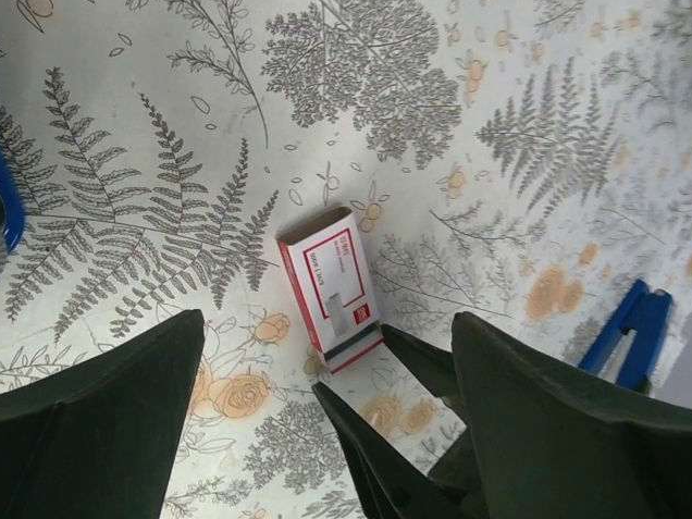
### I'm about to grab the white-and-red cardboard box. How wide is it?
about 40 mm

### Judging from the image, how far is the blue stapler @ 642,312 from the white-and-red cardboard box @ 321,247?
about 371 mm

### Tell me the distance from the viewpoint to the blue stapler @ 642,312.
about 438 mm

